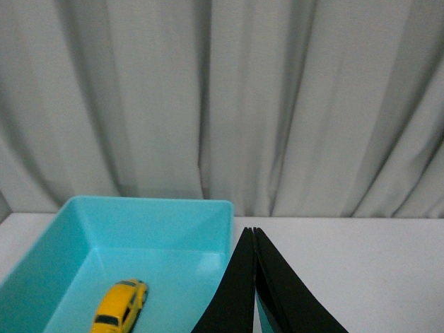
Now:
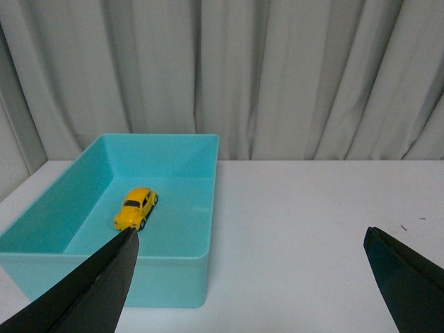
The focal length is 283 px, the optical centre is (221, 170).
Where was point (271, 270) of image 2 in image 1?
hidden
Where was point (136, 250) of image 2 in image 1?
on the gripper
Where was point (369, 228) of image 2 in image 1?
on the gripper
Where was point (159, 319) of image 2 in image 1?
out of view
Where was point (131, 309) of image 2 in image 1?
out of view
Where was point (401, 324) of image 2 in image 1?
on the gripper
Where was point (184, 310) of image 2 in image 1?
out of view
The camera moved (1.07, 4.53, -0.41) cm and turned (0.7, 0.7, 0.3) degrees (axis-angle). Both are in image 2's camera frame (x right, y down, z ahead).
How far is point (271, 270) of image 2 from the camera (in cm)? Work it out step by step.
In image 1: hidden, so can't triangulate
Depth by eye ≈ 40.1 cm
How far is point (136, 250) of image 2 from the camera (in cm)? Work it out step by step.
In image 1: it moves with the camera, so can't triangulate
Depth by eye ≈ 10.2 cm
